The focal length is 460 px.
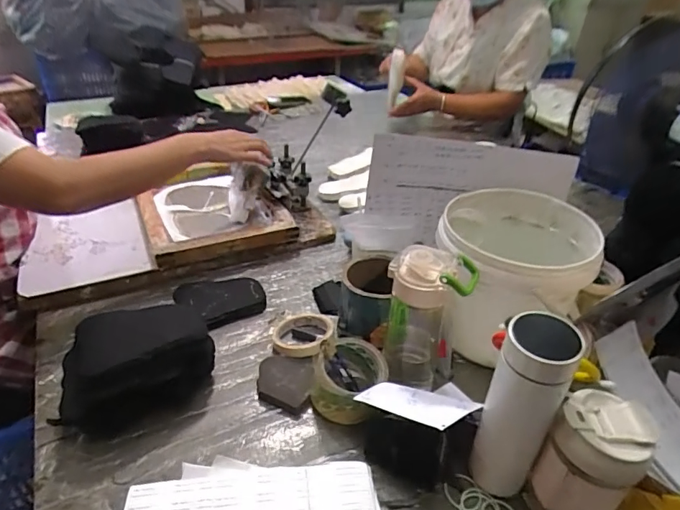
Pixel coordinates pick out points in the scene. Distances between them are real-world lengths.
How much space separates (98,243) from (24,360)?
0.229 meters

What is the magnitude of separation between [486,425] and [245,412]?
0.300 meters

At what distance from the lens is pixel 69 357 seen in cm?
56.7

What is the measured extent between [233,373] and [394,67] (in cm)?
101.6

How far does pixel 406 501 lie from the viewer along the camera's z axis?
1.677 ft

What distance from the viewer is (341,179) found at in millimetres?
1105

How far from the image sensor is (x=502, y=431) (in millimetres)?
486

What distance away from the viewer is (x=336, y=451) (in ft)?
1.819

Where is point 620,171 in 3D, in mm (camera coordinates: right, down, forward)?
(773, -230, 1270)

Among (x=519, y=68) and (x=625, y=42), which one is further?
(x=519, y=68)

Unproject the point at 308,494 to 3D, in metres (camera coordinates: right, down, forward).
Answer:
(-0.033, 0.253, 0.487)

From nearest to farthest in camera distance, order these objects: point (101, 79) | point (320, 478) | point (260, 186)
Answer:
point (320, 478)
point (260, 186)
point (101, 79)

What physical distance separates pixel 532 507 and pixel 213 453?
36.3 cm

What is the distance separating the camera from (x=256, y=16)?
77.09 inches

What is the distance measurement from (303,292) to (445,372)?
0.279 metres

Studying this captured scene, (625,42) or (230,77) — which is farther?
(230,77)

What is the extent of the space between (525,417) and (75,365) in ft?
1.653

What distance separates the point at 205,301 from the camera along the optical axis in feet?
2.453

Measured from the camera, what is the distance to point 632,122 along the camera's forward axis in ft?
3.786

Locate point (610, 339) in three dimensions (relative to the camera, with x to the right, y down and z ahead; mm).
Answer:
(292, 91, 499)

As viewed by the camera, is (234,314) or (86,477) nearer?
(86,477)

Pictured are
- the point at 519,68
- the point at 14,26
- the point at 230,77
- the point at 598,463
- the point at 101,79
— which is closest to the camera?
the point at 598,463

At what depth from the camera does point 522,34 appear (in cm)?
125.5
